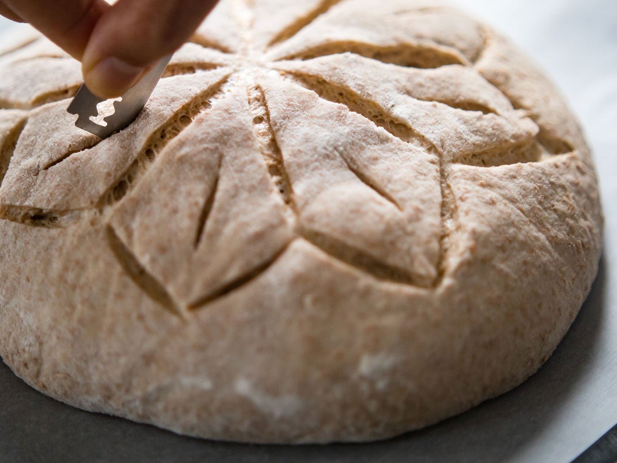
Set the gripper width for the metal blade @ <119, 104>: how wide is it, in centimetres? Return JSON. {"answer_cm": 2.1}
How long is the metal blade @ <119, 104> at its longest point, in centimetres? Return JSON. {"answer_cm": 4.0}
